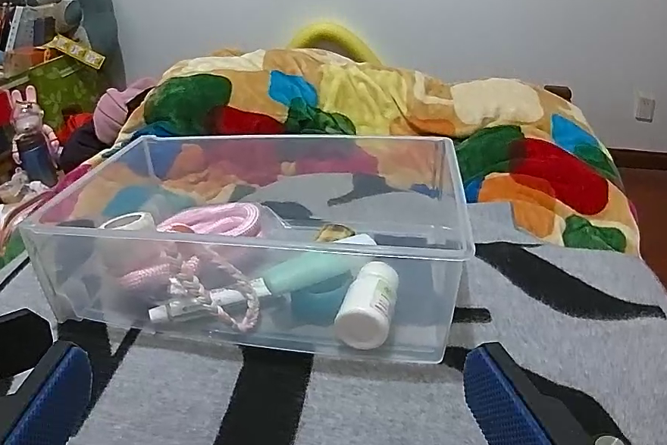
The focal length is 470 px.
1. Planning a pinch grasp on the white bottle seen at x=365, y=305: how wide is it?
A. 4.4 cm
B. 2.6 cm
B
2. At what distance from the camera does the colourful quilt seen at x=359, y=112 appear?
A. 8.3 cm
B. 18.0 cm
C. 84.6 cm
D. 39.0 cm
C
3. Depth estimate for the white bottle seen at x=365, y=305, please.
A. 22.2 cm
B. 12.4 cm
A
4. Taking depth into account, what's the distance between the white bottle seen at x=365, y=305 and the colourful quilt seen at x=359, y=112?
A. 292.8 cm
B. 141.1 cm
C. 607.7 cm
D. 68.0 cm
D
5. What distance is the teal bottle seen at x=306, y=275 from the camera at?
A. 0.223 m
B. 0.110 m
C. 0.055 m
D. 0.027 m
A
